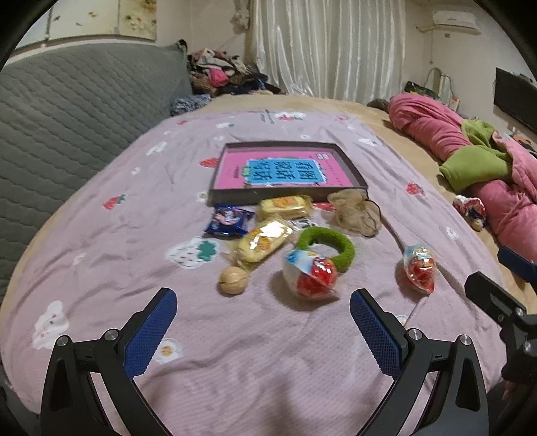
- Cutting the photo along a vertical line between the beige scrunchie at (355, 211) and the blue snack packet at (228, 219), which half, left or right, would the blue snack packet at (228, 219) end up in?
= left
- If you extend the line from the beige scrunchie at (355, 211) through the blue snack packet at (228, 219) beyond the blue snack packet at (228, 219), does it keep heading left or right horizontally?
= left
